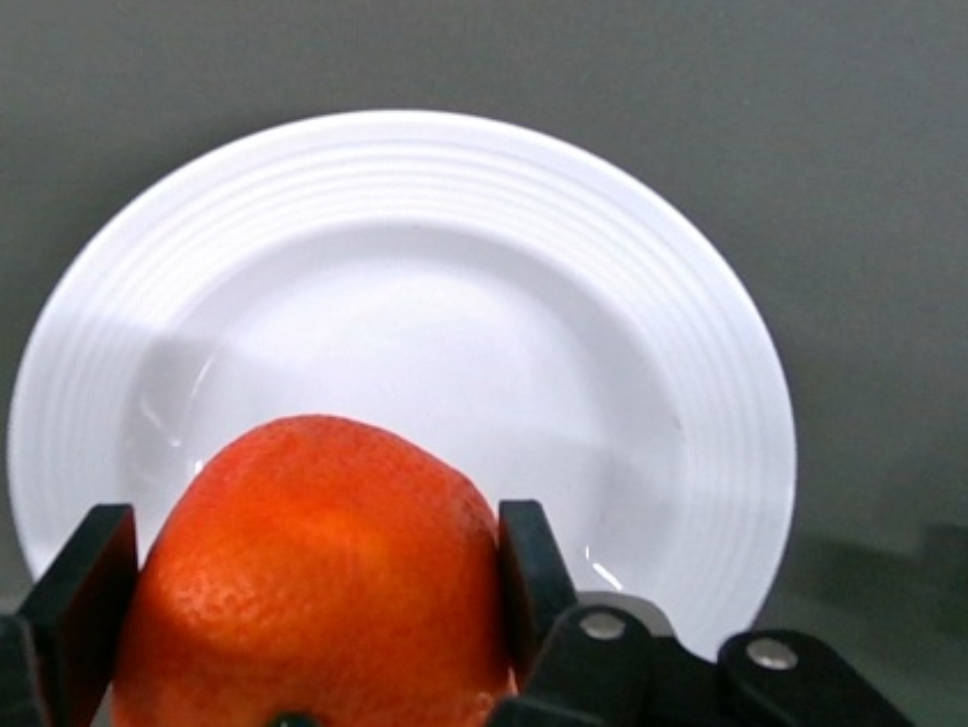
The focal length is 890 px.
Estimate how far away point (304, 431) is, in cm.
15.8
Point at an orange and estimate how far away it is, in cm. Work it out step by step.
Position in the image: (313, 590)
Edge pixels: (134, 600), (500, 600)
Span in the image = 500 − 134 = 366 px
Actual span ≈ 5.5 cm
Distance = focal length × actual span / span in the image = 890 × 5.5 / 366 = 13.4 cm
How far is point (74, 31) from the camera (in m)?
0.249
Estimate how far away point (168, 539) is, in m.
0.140
